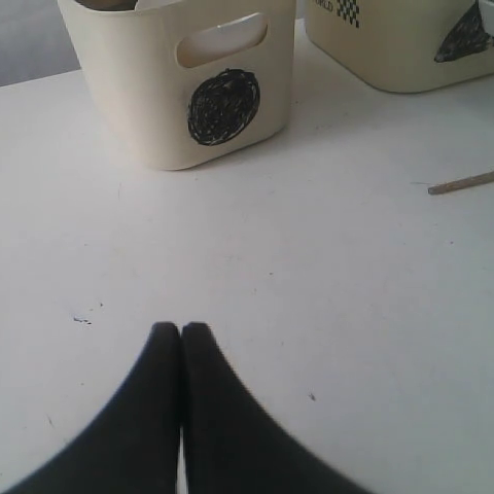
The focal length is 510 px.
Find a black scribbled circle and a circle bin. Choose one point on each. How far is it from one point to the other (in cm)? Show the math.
Black scribbled circle: at (223, 105), depth: about 43.0 cm
Circle bin: at (182, 112), depth: about 42.0 cm
Difference in the image plane: about 3.6 cm
Depth difference = 43.0 - 42.0 = 1.0 cm
Straight-line distance = sqrt(difference in the image plane^2 + depth difference^2) = sqrt(3.6^2 + 1.0^2) = 3.7 cm
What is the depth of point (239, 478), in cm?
6.2
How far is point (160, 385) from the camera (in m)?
0.087
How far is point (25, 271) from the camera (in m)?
0.395
